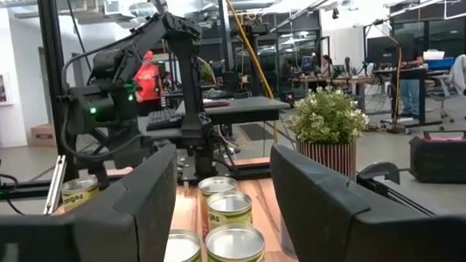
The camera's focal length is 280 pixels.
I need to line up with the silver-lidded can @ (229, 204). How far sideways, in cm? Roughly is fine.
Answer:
3 cm to the right to line up with the silver-lidded can @ (229, 204).
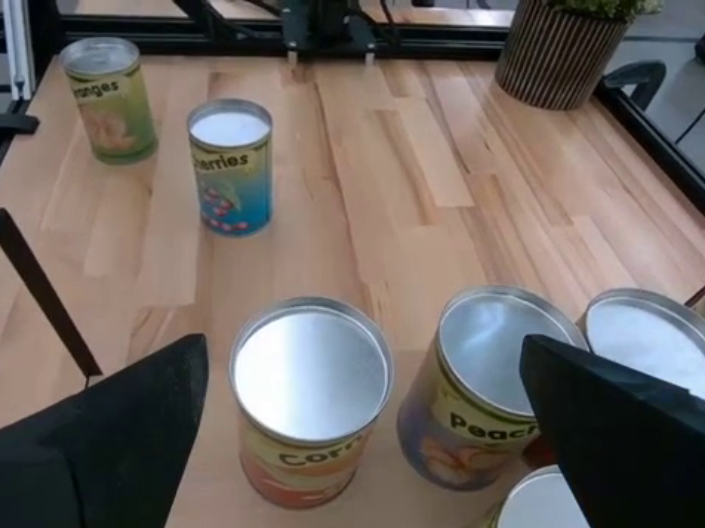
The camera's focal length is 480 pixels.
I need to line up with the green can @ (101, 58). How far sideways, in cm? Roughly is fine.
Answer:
21 cm to the left to line up with the green can @ (101, 58).
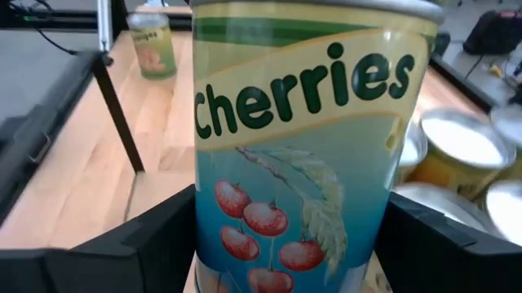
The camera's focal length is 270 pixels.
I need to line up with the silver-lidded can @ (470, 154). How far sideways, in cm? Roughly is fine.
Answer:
15 cm to the right to line up with the silver-lidded can @ (470, 154).
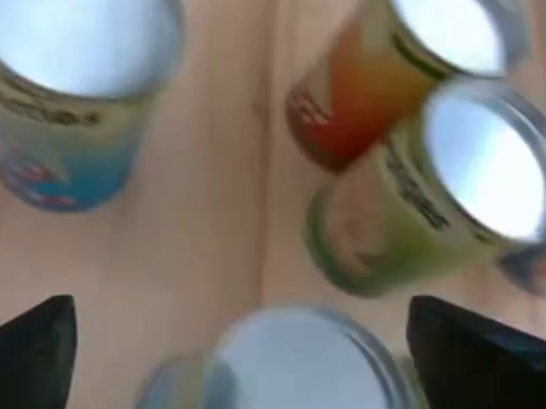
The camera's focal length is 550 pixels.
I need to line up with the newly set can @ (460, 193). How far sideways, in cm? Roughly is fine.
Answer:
8 cm to the right to line up with the newly set can @ (460, 193).
